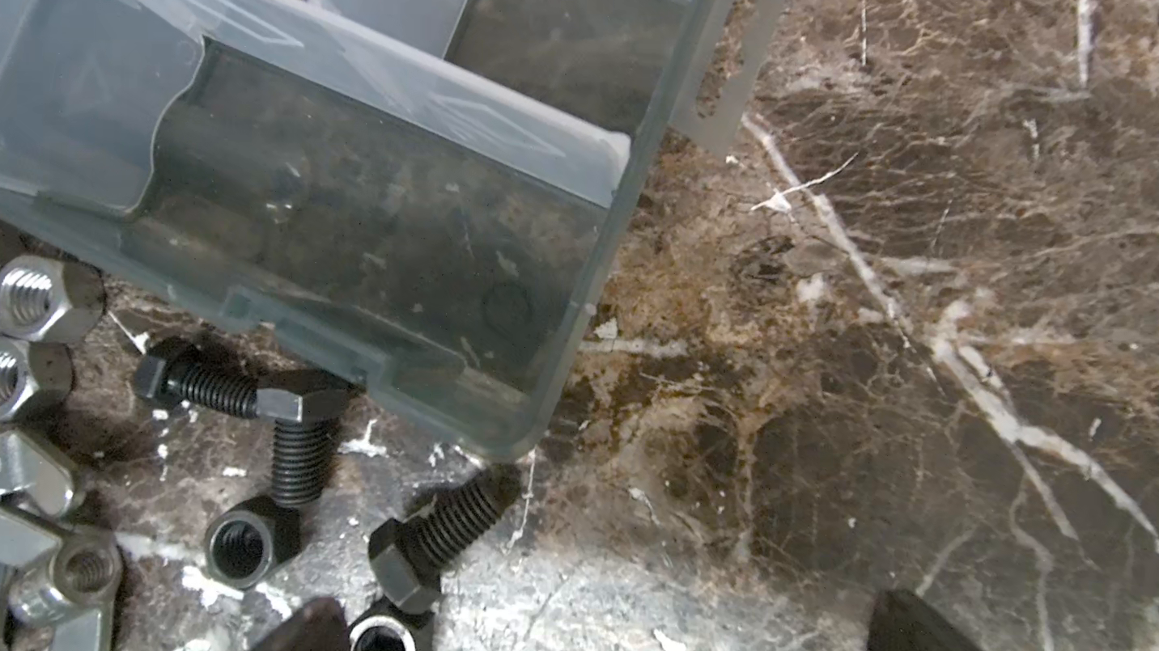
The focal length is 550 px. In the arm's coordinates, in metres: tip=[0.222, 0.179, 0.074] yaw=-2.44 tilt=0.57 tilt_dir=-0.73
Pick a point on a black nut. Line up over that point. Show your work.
Black nut: pixel (381, 650)
Where the gripper would land: (626, 520)
Offset right in the image ≈ -0.070 m
Offset up in the image ≈ -0.034 m
Image right, in the arm's axes = (cos(yaw), sin(yaw)) = (cos(-2.44), sin(-2.44)) = (-0.764, -0.645)
Image up, in the arm's axes = (-sin(yaw), cos(yaw)) = (0.645, -0.764)
Move = offset right × image right + offset up × image up = -0.070 × (-0.764, -0.645) + (-0.034) × (0.645, -0.764) = (0.032, 0.071) m
Goal = tip + move = (0.222, 0.179) + (0.032, 0.071) = (0.254, 0.250) m
Distance to move = √(0.032² + 0.071²) = 0.078 m
Lined up already (within 0.02 m)? 0.078 ≥ 0.02, so no
